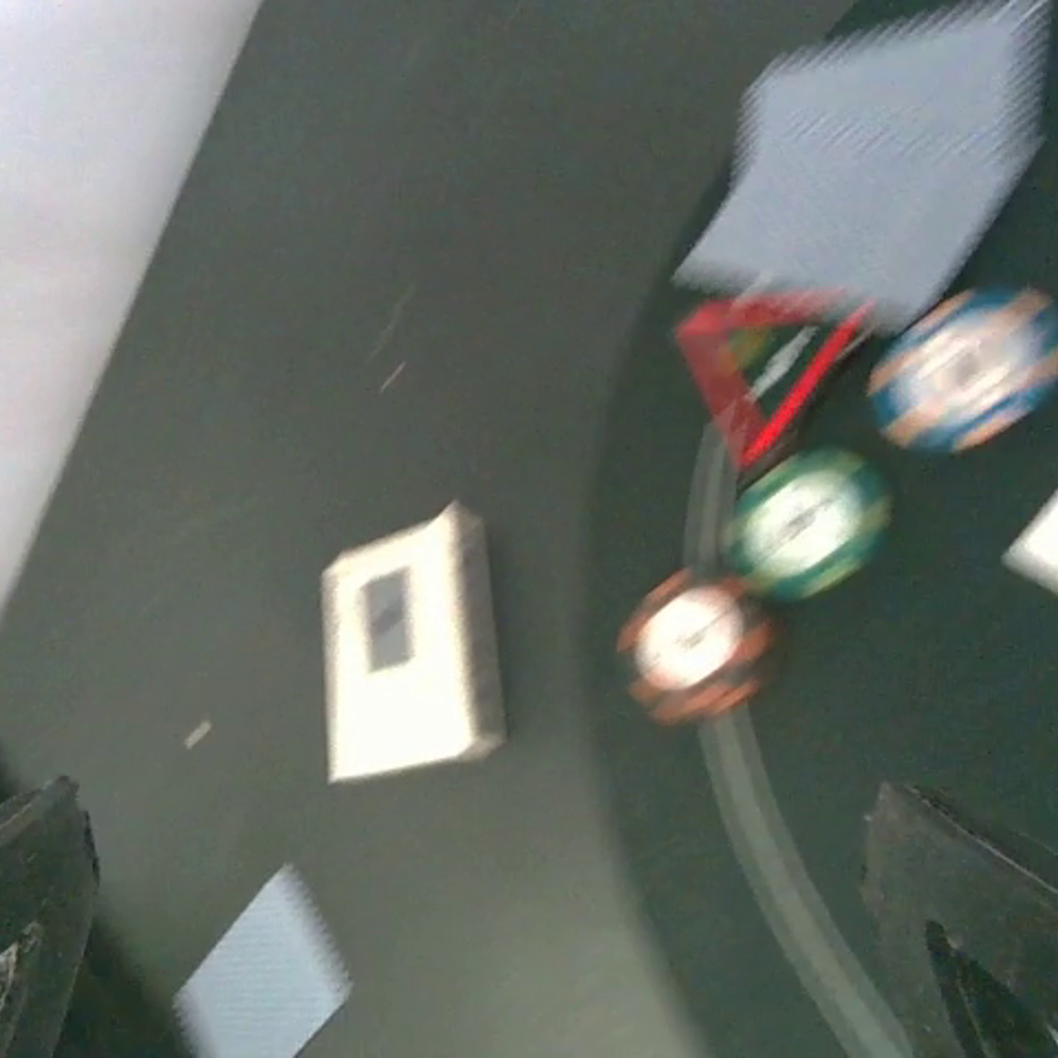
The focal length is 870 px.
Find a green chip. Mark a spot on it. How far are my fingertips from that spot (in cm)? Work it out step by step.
Where the fingertips would meet: at (478, 832), depth: about 9.6 cm
Green chip: at (810, 519), depth: about 25.5 cm
Forward = object depth - fingertip depth = 25.5 - 9.6 = 15.9 cm
Right of the fingertips: about 10.3 cm
Down from the fingertips: about -3.7 cm
Distance = sqrt(forward^2 + right^2 + down^2) = sqrt(15.9^2 + 10.3^2 + (-3.7)^2) = 19.3 cm
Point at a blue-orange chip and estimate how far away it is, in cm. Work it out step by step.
Position in the image: (970, 364)
Opposite edges: (929, 313), (1009, 427)
Apparent size = sqrt((1009 - 929)^2 + (427 - 313)^2) = 139 px
Physical size: about 3.9 cm
Depth = focal length * physical size / apparent size = 870 * 3.9 / 139 = 24.4 cm
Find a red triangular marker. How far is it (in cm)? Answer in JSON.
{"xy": [770, 364], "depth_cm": 27.4}
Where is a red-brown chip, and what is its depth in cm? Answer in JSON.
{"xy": [699, 640], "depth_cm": 26.0}
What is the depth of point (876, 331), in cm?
26.1
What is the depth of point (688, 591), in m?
0.266
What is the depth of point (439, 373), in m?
0.384
